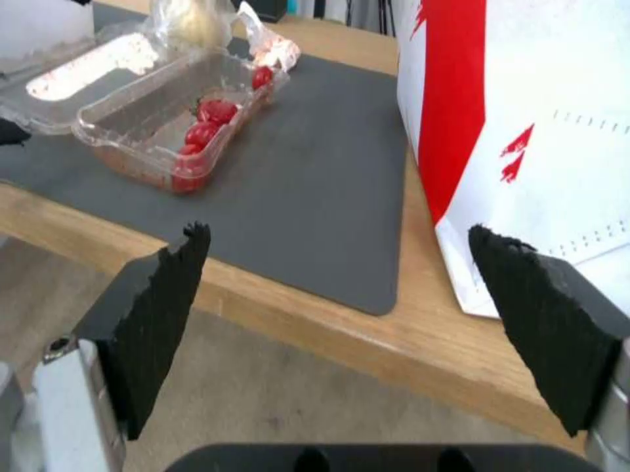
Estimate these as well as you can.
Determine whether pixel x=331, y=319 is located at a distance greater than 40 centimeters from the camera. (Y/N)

N.

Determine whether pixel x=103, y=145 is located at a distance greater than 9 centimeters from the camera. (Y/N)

Y.

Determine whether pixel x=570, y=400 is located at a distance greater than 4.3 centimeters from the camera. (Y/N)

Y.

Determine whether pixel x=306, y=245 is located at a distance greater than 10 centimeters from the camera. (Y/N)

Y.

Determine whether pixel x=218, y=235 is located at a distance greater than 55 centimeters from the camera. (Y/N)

N.

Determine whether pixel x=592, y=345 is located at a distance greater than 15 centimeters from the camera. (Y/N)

N.

